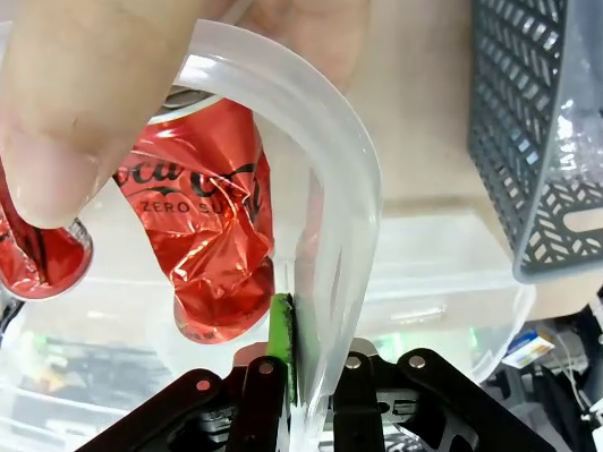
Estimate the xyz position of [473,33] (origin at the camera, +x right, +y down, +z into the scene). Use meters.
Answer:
(0.126, -0.140, 0.258)

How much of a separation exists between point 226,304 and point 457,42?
0.241m

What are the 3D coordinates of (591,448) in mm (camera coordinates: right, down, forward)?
(1208, 917, 1207)

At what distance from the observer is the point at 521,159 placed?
0.723ft

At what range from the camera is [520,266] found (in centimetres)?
25.0

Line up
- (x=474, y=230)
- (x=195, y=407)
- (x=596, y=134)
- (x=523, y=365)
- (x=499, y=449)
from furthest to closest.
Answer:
1. (x=523, y=365)
2. (x=474, y=230)
3. (x=596, y=134)
4. (x=195, y=407)
5. (x=499, y=449)

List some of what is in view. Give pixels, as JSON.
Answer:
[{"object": "red can", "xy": [211, 240]}]

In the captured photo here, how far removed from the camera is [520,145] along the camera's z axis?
21.9 cm

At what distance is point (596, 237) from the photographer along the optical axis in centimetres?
26.3

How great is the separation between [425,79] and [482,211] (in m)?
0.156

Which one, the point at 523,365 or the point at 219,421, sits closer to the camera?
the point at 219,421

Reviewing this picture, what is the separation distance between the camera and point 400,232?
0.390m

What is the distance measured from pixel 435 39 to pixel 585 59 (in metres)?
0.127

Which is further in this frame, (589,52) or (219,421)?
(589,52)

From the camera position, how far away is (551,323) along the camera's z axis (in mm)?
1575

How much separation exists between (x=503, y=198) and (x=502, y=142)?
0.039 meters

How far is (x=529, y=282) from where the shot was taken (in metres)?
0.250

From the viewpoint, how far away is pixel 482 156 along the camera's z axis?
0.964 feet
